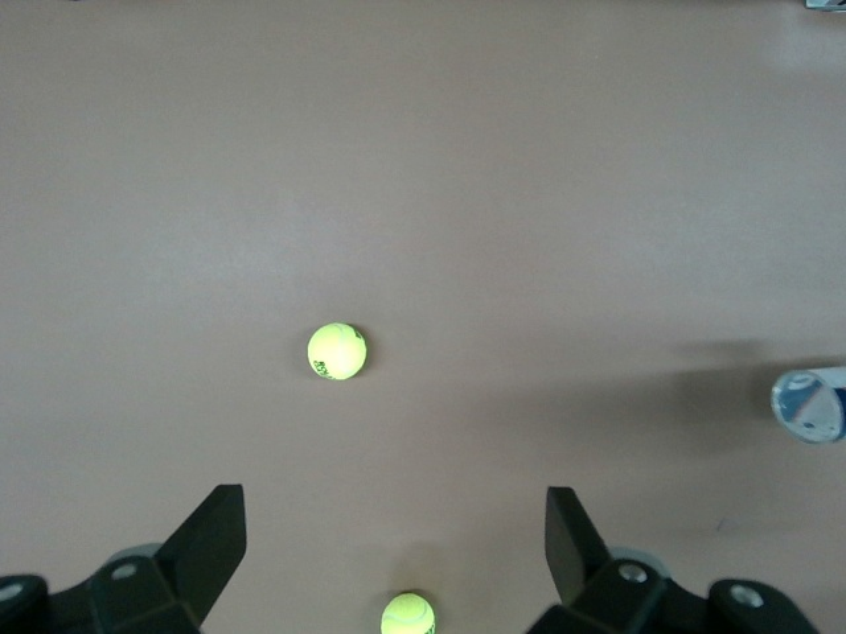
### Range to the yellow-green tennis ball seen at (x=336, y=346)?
The yellow-green tennis ball seen at (x=336, y=346) sits about 59.1 cm away.

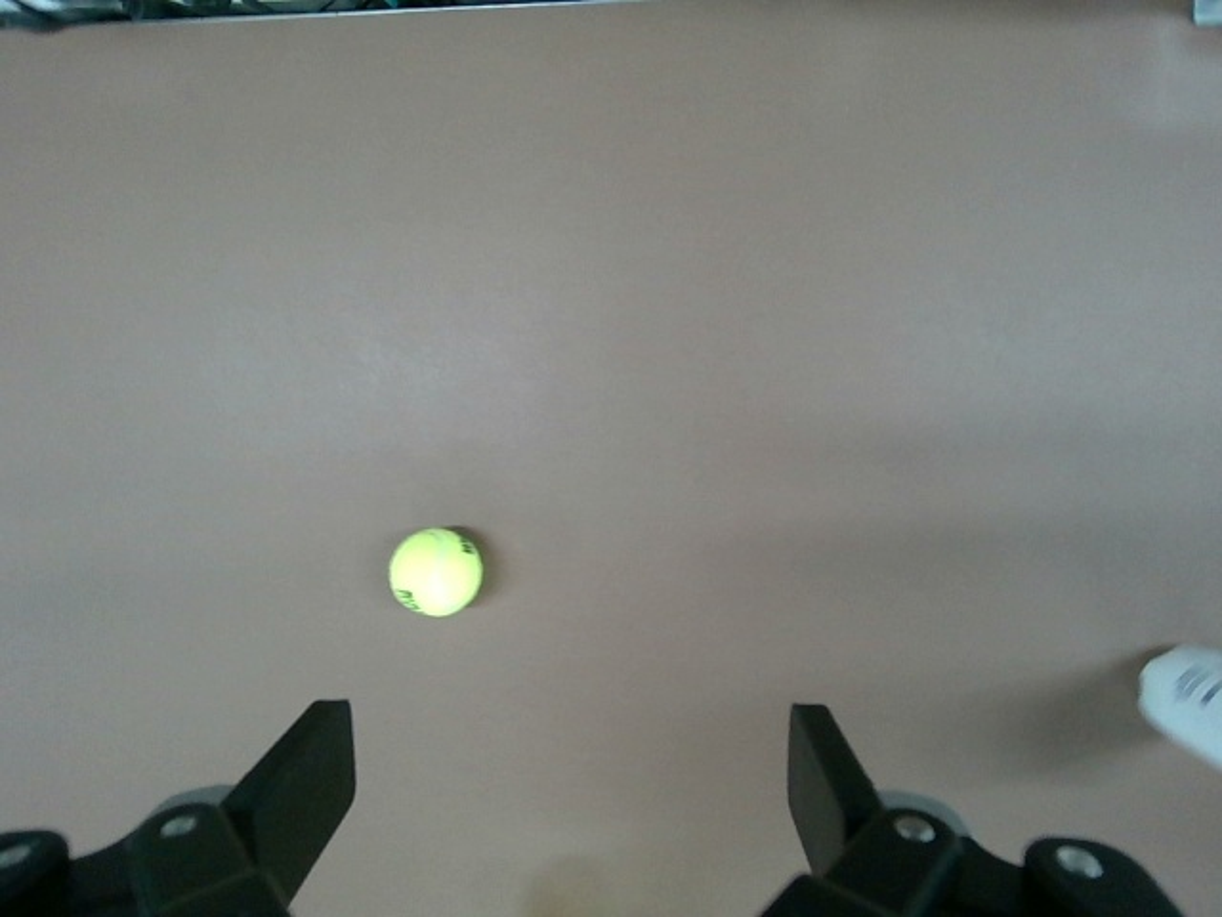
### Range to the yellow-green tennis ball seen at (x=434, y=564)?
The yellow-green tennis ball seen at (x=434, y=564) sits about 55.6 cm away.

